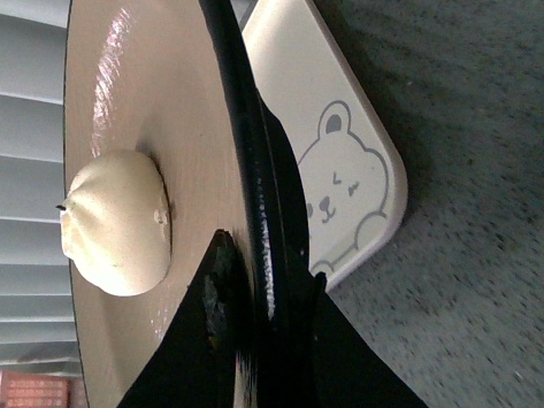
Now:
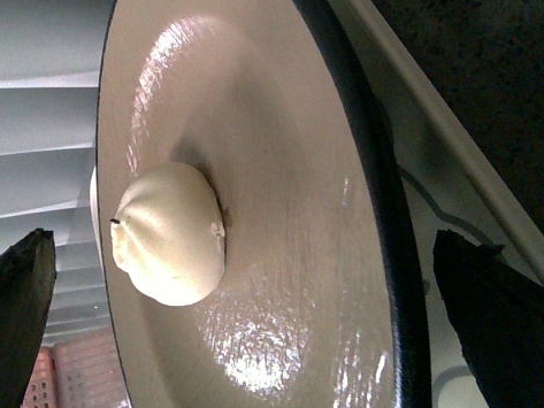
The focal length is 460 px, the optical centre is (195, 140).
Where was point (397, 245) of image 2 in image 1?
moved
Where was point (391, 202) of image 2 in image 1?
moved
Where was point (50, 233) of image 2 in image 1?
on the gripper
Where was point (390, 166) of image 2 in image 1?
moved
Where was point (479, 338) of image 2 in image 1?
on the gripper
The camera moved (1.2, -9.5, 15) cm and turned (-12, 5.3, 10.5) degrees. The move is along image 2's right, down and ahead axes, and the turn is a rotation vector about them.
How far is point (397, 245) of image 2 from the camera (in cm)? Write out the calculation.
Match in image 1: it moved, so can't triangulate
Estimated depth: about 7.5 cm
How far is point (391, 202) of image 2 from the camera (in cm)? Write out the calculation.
Match in image 1: it moved, so can't triangulate
Estimated depth: about 7.5 cm
